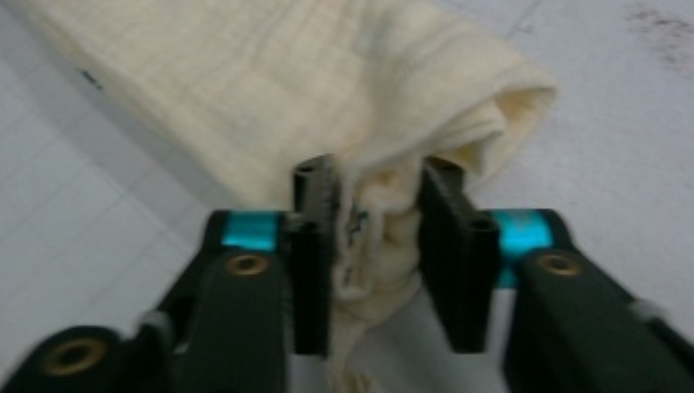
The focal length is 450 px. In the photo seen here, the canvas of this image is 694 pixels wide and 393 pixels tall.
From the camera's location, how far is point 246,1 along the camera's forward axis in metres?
0.13

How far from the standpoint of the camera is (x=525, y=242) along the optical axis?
7.3 cm

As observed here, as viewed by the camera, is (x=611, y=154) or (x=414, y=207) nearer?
(x=414, y=207)

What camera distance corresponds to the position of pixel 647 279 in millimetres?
100

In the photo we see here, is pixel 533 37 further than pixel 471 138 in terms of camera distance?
Yes

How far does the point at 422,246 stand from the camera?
8.8 cm

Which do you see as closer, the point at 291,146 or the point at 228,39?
the point at 291,146

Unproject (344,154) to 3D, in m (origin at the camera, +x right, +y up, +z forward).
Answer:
(-0.001, 0.009, 0.096)

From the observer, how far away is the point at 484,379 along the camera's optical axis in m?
0.09

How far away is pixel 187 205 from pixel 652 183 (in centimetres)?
11.9

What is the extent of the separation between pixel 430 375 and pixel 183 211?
0.08m

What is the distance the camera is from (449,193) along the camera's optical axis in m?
0.08

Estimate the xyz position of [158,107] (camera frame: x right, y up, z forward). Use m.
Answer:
(-0.049, 0.023, 0.111)

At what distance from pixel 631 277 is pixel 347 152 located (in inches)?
2.69

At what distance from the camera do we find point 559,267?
6.6 centimetres

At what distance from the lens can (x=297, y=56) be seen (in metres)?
0.11
